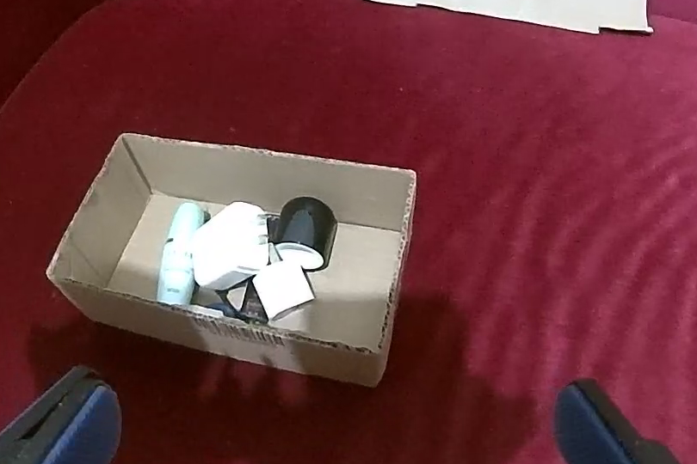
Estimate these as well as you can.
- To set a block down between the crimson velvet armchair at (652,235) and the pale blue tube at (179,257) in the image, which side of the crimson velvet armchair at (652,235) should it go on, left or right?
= left
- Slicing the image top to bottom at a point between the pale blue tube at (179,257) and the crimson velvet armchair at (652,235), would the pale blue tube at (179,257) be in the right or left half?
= left
